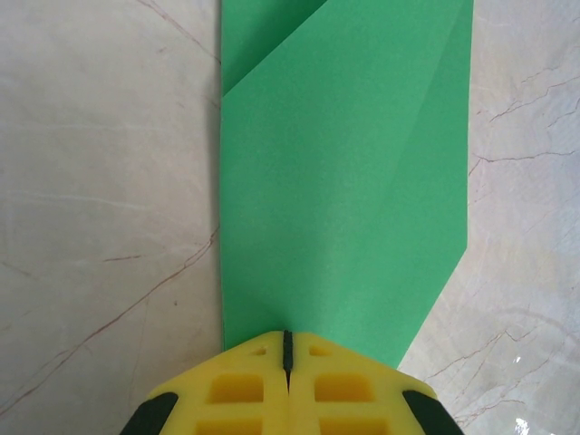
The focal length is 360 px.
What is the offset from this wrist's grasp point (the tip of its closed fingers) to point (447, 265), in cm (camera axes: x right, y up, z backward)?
(5.8, 1.8, -3.6)

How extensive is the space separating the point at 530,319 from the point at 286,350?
0.165 meters

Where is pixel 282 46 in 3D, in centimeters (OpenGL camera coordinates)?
(-0.1, 3.9, -7.9)

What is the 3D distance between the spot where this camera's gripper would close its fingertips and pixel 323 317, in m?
0.013

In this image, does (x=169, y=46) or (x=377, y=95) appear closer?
(x=169, y=46)

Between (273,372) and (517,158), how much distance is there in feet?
0.473

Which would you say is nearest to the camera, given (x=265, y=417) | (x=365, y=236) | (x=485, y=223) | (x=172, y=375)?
(x=265, y=417)

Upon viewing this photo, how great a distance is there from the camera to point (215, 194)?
0.079 meters

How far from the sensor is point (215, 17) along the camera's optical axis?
75mm

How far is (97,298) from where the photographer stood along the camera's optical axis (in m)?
0.069

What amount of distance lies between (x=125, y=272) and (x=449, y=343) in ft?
0.417

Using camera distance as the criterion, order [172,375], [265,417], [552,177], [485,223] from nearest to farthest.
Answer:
[265,417]
[172,375]
[485,223]
[552,177]

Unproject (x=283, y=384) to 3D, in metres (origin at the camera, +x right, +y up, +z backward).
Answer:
(0.000, -0.031, -0.065)

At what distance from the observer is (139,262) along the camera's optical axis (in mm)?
72

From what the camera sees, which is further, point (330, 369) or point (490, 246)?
point (490, 246)

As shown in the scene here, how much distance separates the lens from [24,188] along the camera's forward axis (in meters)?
0.060

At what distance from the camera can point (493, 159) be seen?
142 mm

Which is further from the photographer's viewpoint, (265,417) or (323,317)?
(323,317)

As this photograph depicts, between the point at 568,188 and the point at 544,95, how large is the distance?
0.195 feet

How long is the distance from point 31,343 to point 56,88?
0.150 ft

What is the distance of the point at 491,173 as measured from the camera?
143mm

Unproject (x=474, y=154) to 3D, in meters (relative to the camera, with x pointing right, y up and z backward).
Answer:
(0.072, 0.024, -0.134)

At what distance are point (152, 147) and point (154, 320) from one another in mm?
36

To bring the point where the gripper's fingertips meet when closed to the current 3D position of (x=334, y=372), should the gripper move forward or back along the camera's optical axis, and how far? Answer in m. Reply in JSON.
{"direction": "back", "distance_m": 0.022}

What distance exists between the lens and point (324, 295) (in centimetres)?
9.3

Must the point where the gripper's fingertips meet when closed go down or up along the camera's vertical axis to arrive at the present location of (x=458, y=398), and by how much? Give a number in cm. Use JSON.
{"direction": "down", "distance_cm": 4.2}

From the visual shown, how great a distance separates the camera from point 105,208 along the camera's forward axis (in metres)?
0.068
